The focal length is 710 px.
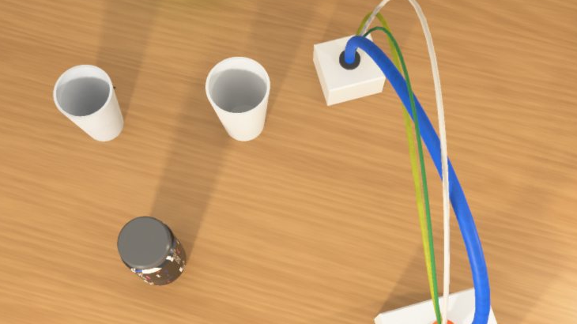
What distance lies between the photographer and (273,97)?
3.018 feet

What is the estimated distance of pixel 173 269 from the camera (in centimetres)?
79.7

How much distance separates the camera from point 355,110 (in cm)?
91.3

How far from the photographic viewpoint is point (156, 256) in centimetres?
74.3

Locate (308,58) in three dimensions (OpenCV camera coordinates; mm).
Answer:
(27, -136, 937)

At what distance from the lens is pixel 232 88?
2.857 ft

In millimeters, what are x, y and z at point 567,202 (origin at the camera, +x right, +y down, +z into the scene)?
(341, 50, 872)

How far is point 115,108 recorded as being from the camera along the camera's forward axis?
0.84 m

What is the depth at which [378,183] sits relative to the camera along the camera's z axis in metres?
0.88

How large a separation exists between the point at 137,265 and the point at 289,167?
0.24m

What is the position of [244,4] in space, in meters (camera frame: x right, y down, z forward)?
(-0.059, -0.214, 0.964)

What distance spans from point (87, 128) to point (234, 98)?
7.18 inches

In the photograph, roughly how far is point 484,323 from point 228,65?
401 mm

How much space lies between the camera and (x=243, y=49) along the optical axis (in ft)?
3.09

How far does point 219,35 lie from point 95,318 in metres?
0.40

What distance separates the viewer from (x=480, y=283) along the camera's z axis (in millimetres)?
603
